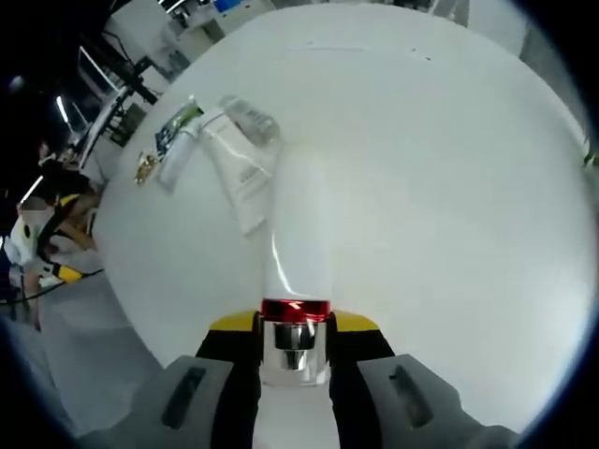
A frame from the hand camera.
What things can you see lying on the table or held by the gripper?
A white bottle, tubes, and small packets
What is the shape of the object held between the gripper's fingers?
Long and cylindrical
I need the actual distance from the point located at (178, 154) to the point at (236, 269), not the on-screen one.
18.6 cm
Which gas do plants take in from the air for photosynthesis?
Carbon dioxide
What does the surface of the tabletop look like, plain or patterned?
Plain and smooth
